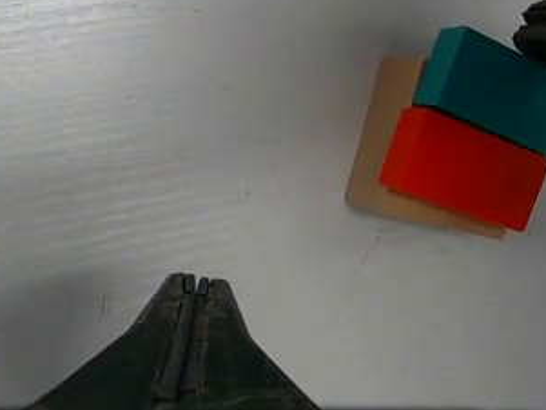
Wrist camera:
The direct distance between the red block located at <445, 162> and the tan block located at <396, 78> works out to 3.4 centimetres.
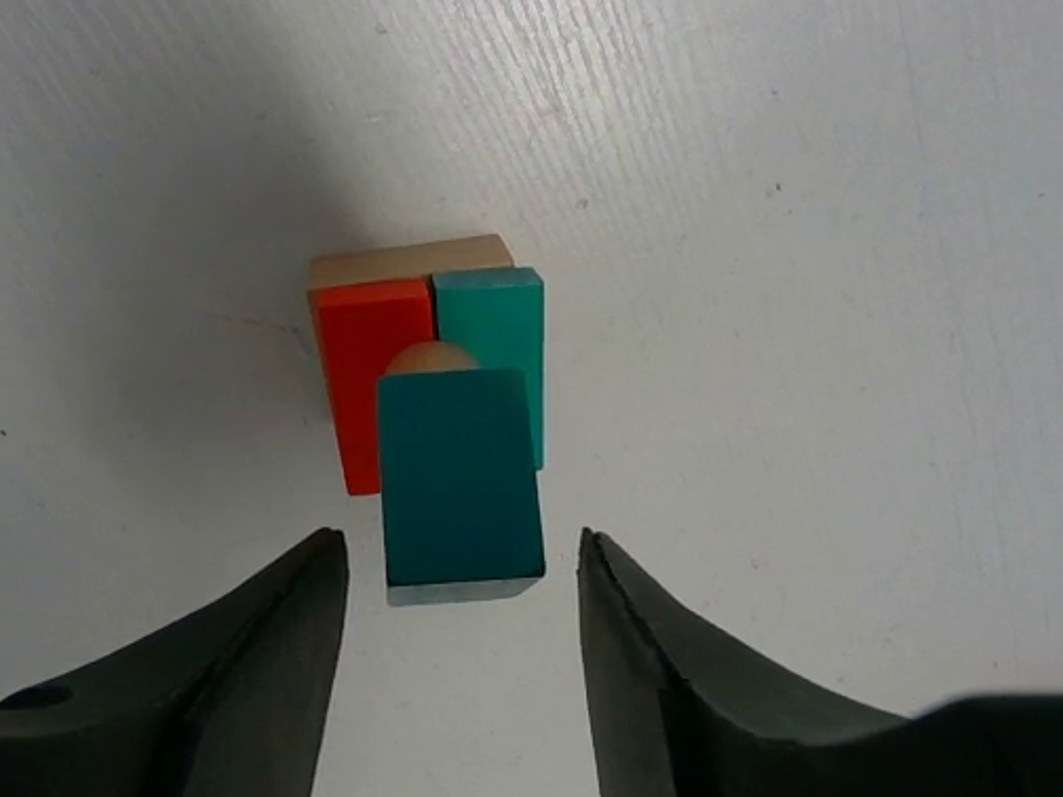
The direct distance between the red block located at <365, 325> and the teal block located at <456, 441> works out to 6.1 centimetres.
